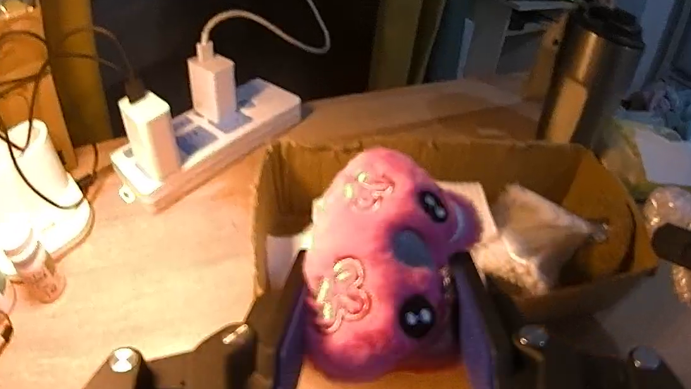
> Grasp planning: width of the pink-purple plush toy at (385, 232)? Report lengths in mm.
Approximately 39 mm
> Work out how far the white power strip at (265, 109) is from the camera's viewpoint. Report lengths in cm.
Approximately 36.6 cm
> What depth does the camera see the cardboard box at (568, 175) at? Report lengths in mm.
Approximately 312 mm
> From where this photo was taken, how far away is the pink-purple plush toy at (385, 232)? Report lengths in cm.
Approximately 10.3 cm
